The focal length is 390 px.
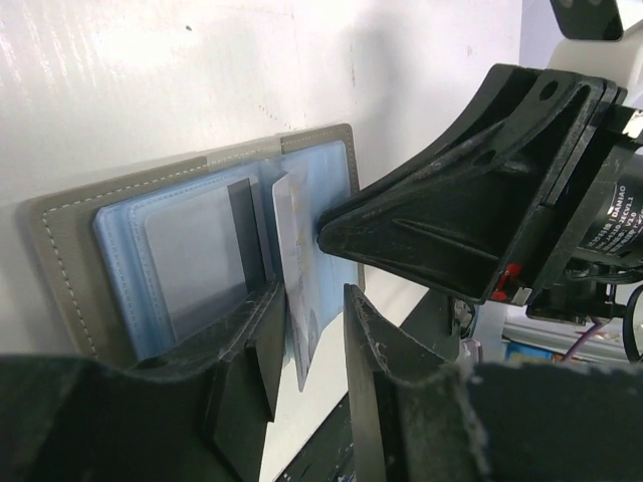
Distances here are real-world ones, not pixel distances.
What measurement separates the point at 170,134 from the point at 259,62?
5.3 cm

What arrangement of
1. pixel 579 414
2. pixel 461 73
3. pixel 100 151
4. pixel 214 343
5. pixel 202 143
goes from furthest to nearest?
pixel 461 73
pixel 202 143
pixel 100 151
pixel 214 343
pixel 579 414

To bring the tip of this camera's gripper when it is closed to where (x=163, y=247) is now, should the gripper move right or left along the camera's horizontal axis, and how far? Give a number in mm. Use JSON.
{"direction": "left", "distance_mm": 47}

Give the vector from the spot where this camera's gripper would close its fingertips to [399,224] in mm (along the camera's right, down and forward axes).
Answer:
(38, -25, 27)

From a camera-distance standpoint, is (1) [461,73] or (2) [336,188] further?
(1) [461,73]

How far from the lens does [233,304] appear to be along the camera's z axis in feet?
0.492

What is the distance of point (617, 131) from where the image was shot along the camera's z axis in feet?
0.461

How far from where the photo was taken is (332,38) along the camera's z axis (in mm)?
197

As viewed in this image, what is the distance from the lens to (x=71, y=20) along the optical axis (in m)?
0.102

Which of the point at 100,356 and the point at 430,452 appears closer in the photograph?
the point at 430,452

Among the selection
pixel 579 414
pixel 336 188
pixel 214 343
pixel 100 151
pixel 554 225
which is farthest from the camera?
pixel 336 188

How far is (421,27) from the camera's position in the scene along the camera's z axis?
0.287m

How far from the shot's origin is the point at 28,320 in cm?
10.1

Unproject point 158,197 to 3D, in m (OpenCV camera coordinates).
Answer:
(-0.051, -0.015, 0.120)

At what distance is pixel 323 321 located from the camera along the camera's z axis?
0.678ft

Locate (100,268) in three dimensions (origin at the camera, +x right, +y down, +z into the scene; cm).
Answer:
(-6.6, 0.7, 11.5)

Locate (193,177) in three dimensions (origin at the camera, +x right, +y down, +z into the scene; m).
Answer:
(-0.046, -0.024, 0.137)

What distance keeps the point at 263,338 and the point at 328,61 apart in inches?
5.98

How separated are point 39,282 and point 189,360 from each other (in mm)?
58

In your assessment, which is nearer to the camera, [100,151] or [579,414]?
[579,414]

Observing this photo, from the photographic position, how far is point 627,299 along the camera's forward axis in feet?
1.239

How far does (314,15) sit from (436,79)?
17.1 centimetres

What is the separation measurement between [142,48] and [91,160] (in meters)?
0.038

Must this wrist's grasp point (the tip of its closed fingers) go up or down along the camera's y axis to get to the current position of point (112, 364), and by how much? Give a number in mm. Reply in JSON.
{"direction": "down", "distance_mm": 20}

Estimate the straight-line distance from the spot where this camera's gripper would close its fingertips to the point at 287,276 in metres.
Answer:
0.014

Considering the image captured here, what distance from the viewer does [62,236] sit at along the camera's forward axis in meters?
0.105

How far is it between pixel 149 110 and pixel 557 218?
6.37 inches
